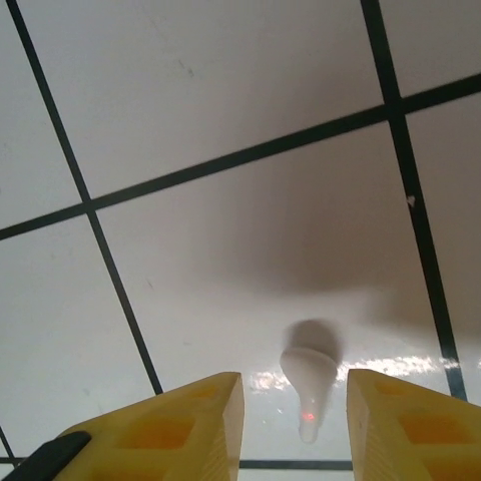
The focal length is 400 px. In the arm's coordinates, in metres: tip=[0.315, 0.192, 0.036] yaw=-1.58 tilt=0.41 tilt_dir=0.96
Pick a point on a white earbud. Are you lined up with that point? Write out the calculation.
White earbud: at (310, 370)
Where the gripper would land: (322, 343)
Offset right in the picture ≈ -0.003 m
Offset up in the picture ≈ -0.009 m
Picture right, in the arm's axes = (cos(yaw), sin(yaw)) = (cos(-1.58), sin(-1.58)) = (-0.009, -1.000)
Picture up, in the arm's axes = (-sin(yaw), cos(yaw)) = (1.000, -0.009)
Move = offset right × picture right + offset up × picture up = -0.003 × (-0.009, -1.000) + (-0.009) × (1.000, -0.009) = (-0.009, 0.003) m
Goal = tip + move = (0.315, 0.192) + (-0.009, 0.003) = (0.306, 0.195) m
Distance to move = √((-0.009)² + 0.003²) = 0.009 m
Lined up (within 0.02 m)? 0.009 < 0.02, so yes
